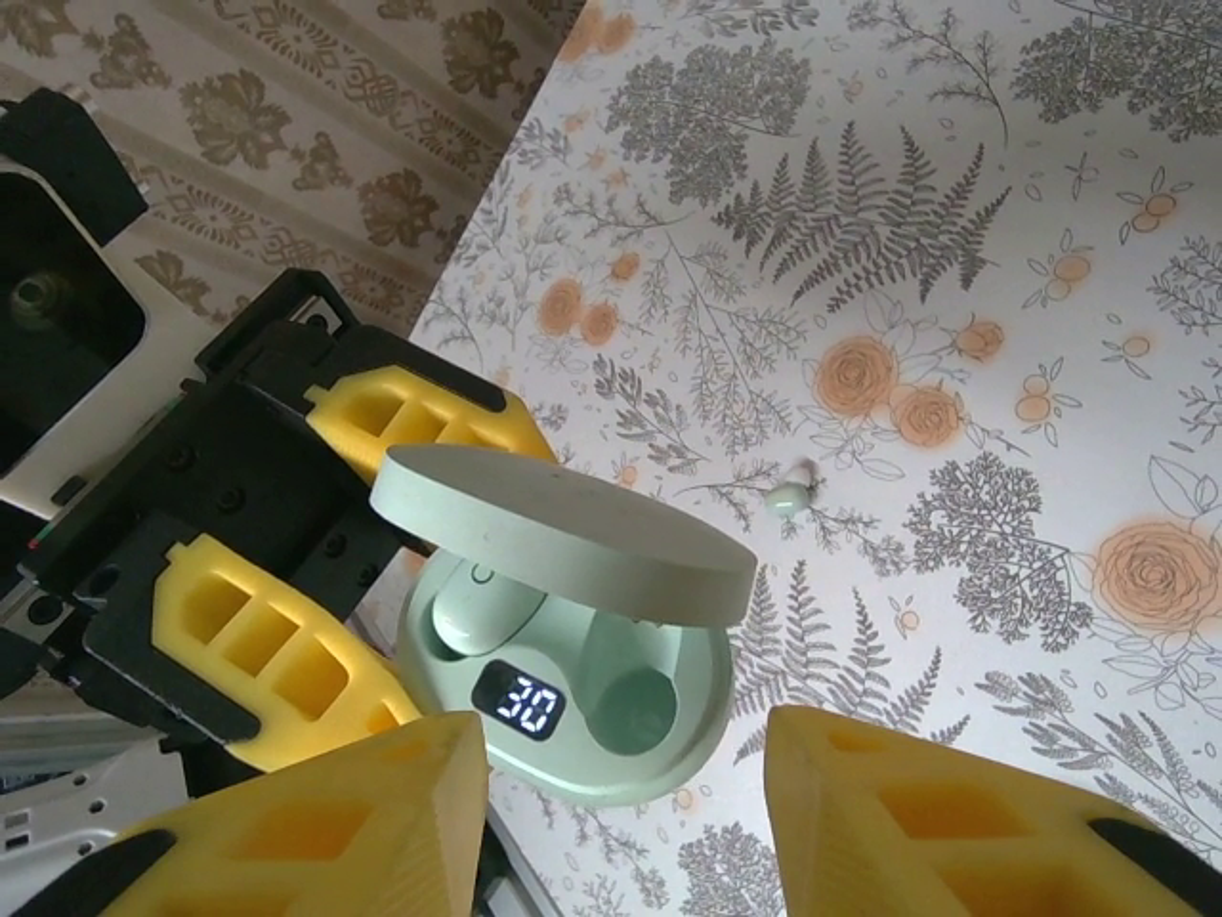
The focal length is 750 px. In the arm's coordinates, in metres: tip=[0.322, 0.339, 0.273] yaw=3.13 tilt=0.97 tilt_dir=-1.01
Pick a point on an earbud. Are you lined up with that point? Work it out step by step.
Earbud: pixel (482, 606)
Going straight down, the gripper lands at: (719, 735)
Offset right in the picture ~ -0.032 m
Offset up in the picture ~ 0.021 m
Picture right, in the arm's axes = (cos(yaw), sin(yaw)) = (cos(3.13), sin(3.13)) = (-1.000, 0.012)
Picture up, in the arm's axes = (-sin(yaw), cos(yaw)) = (-0.012, -1.000)
Move = offset right * picture right + offset up * picture up = -0.032 * (-1.000, 0.012) + 0.021 * (-0.012, -1.000) = (0.032, -0.021) m
New position = tip + move = (0.322, 0.339) + (0.032, -0.021) = (0.354, 0.318) m
Distance to move = sqrt(0.032**2 + (-0.021)**2) = 0.038 m
Lined up (within 0.02 m)? 0.038 >= 0.02, so no
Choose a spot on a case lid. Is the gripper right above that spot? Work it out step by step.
Case lid: pixel (566, 533)
Going straight down, the gripper lands at: (719, 735)
Offset right in the picture ~ -0.001 m
Offset up in the picture ~ 0.025 m
Picture right, in the arm's axes = (cos(yaw), sin(yaw)) = (cos(3.13), sin(3.13)) = (-1.000, 0.012)
Picture up, in the arm's axes = (-sin(yaw), cos(yaw)) = (-0.012, -1.000)
Move = offset right * picture right + offset up * picture up = -0.001 * (-1.000, 0.012) + 0.025 * (-0.012, -1.000) = (0.001, -0.025) m
New position = tip + move = (0.322, 0.339) + (0.001, -0.025) = (0.323, 0.314) m
Distance to move = sqrt(0.001**2 + (-0.025)**2) = 0.025 m
Lined up (within 0.02 m)? 0.025 >= 0.02, so no
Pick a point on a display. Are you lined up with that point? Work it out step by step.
Display: pixel (510, 696)
Going straight down, the gripper lands at: (719, 735)
Offset right in the picture ~ -0.028 m
Offset up in the picture ~ 0.007 m
Picture right, in the arm's axes = (cos(yaw), sin(yaw)) = (cos(3.13), sin(3.13)) = (-1.000, 0.012)
Picture up, in the arm's axes = (-sin(yaw), cos(yaw)) = (-0.012, -1.000)
Move = offset right * picture right + offset up * picture up = -0.028 * (-1.000, 0.012) + 0.007 * (-0.012, -1.000) = (0.028, -0.007) m
New position = tip + move = (0.322, 0.339) + (0.028, -0.007) = (0.350, 0.332) m
Distance to move = sqrt(0.028**2 + (-0.007)**2) = 0.029 m
Lined up (within 0.02 m)? 0.029 >= 0.02, so no
